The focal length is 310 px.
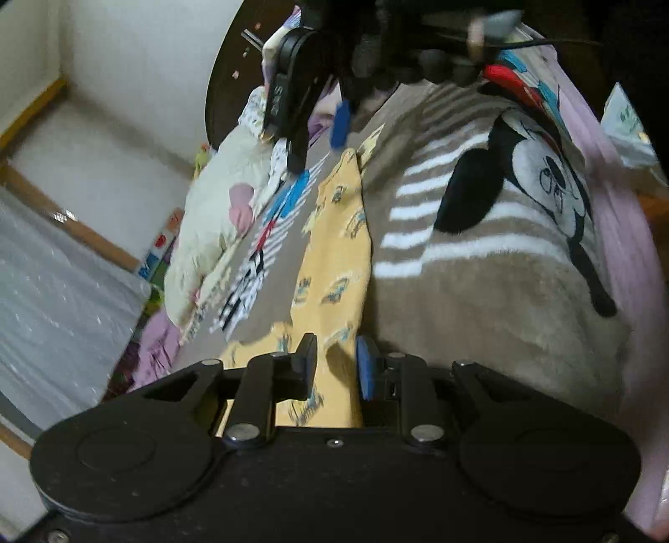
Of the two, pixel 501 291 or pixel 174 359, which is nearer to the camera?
pixel 501 291

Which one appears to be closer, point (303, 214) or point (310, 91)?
point (310, 91)

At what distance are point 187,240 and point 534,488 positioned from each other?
1.156 metres

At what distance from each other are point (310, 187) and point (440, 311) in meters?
0.422

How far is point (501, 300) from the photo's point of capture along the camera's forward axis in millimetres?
113

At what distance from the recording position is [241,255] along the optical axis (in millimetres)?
794

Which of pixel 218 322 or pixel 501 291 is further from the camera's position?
pixel 218 322

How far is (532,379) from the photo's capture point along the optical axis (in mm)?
87

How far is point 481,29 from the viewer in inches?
5.02

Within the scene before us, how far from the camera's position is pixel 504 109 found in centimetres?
16.5

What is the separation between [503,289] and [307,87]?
0.178 m

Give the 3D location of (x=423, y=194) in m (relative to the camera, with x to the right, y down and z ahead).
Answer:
(0.058, -0.049, 0.197)

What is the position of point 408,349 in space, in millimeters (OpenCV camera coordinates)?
(34, 38, 141)

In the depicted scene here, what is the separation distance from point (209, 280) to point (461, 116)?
3.276 ft

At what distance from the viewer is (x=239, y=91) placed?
1178 millimetres

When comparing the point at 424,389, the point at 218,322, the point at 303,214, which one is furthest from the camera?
the point at 218,322

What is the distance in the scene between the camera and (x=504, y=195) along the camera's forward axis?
136mm

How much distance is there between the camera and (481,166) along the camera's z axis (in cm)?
15.5

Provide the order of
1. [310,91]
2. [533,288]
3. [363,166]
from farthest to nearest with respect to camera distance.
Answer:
[363,166], [310,91], [533,288]

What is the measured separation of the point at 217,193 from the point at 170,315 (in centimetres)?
56.1

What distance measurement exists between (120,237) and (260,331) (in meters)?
1.776

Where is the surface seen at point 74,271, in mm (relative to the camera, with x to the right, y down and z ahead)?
(-1464, 13, 1284)

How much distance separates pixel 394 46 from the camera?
159 mm
